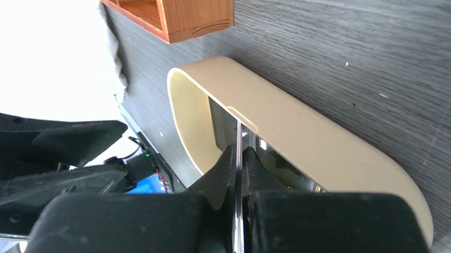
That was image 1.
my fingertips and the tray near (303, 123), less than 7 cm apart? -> yes
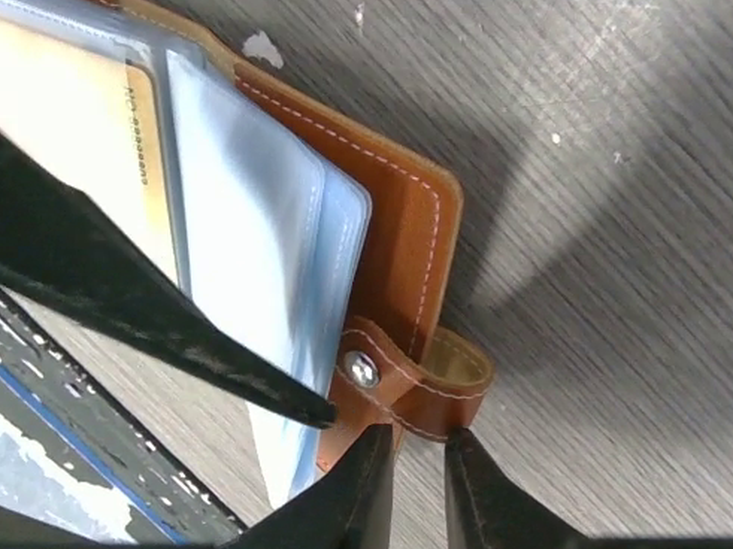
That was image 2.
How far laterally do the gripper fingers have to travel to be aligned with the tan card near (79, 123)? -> left: 8.2 cm
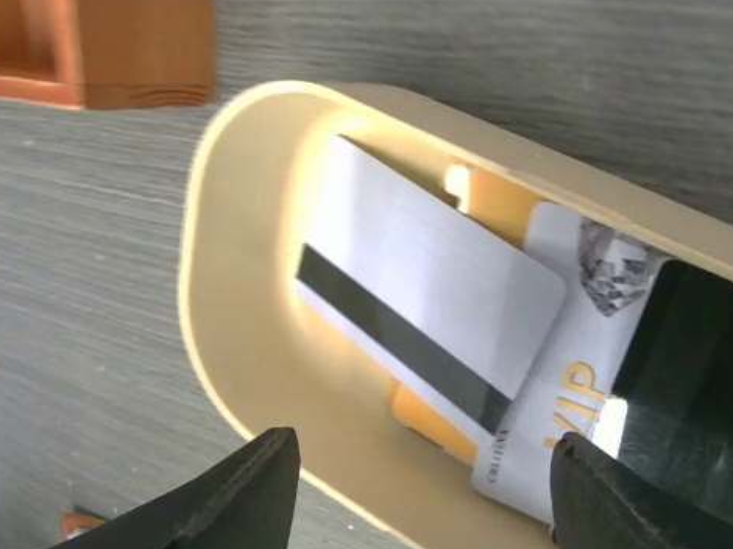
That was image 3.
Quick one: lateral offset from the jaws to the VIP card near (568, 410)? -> right: 3.8 cm
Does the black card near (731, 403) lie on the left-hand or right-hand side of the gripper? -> right
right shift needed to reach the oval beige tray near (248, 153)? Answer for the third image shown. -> no
